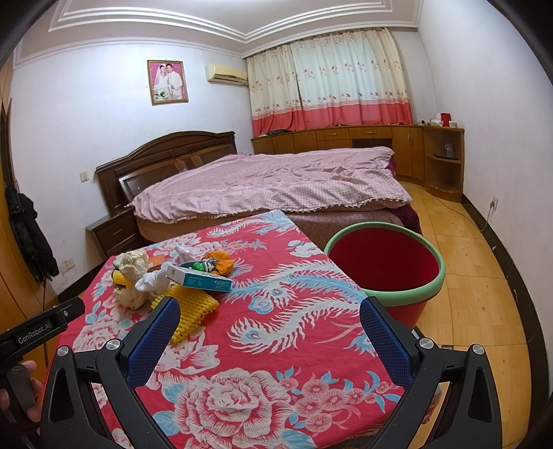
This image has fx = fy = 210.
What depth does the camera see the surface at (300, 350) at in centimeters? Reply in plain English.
20.2 cm from the camera.

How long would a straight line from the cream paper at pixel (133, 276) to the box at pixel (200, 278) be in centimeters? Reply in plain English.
About 12.6 cm.

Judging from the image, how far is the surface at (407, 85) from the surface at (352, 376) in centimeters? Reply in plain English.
Roughly 349.9 cm in a straight line.

